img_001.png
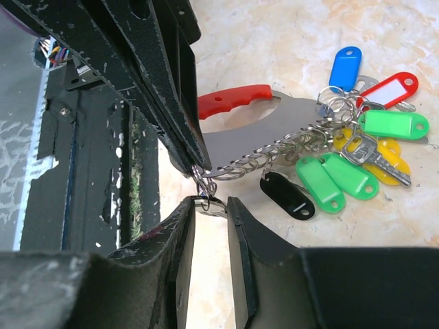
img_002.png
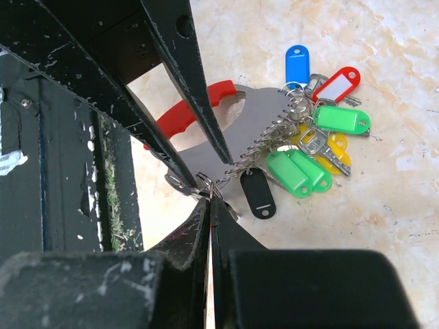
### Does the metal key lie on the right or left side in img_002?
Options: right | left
right

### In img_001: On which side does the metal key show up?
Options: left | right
right

